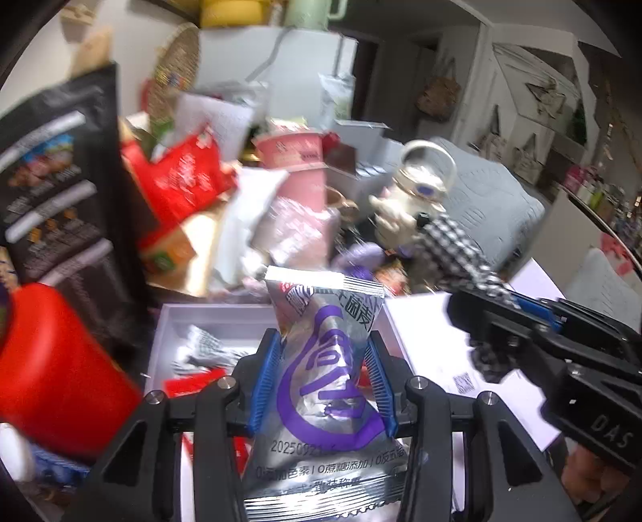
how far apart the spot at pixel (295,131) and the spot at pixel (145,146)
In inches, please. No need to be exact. It's about 12 in.
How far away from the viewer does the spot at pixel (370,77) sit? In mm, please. Close to 2663 mm.
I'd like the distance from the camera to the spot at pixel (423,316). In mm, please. 237 mm.
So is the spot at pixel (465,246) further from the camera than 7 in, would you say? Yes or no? No
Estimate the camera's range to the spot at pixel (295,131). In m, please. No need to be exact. Its depth is about 0.25 m.
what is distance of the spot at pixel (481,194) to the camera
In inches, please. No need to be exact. 20 in from the camera.
